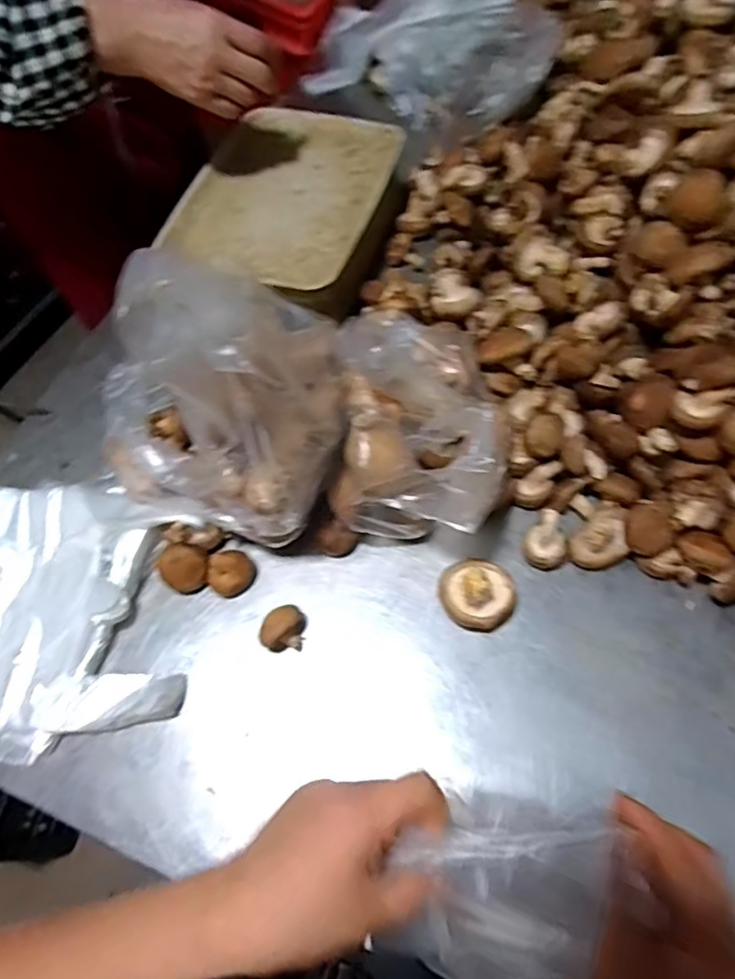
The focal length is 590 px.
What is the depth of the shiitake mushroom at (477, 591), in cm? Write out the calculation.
Opposite edges: (437, 595), (516, 595)
True span: about 7.0 cm
Span in the image = 516 - 437 = 79 px
Depth = focal length * true span / span in the image = 590 * 7.0 / 79 = 52.3 cm
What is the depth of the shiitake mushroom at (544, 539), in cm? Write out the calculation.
Opposite edges: (544, 508), (544, 570)
True span: about 5.7 cm
Span in the image = 570 - 508 = 62 px
Depth = focal length * true span / span in the image = 590 * 5.7 / 62 = 54.2 cm
